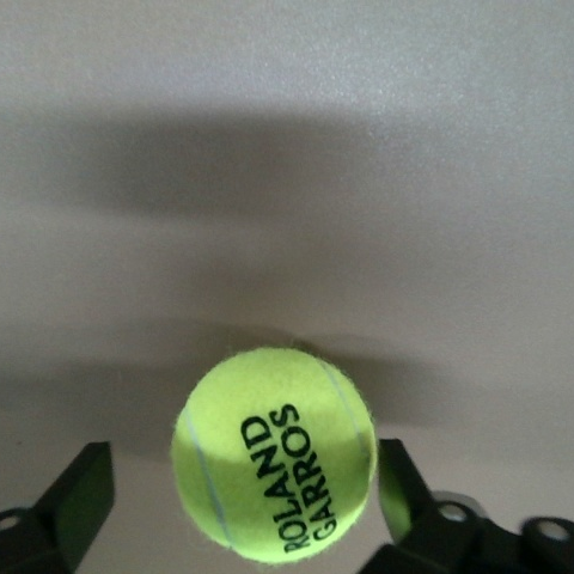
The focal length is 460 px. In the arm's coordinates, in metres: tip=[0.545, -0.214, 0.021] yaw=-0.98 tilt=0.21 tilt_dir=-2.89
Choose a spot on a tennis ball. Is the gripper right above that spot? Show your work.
Tennis ball: at (275, 445)
Going straight down, the gripper lands at: (246, 457)
Offset right in the picture ≈ 0.011 m
Offset up in the picture ≈ 0.026 m
Picture right, in the arm's axes = (cos(yaw), sin(yaw)) = (cos(-0.98), sin(-0.98)) = (0.557, -0.830)
Picture up, in the arm's axes = (-sin(yaw), cos(yaw)) = (0.830, 0.557)
Move = offset right * picture right + offset up * picture up = 0.011 * (0.557, -0.830) + 0.026 * (0.830, 0.557) = (0.028, 0.005) m
New position = tip + move = (0.545, -0.214) + (0.028, 0.005) = (0.573, -0.209) m
Distance to move = sqrt(0.028^2 + 0.005^2) = 0.028 m
Lined up (within 0.02 m)? 0.028 >= 0.02, so no
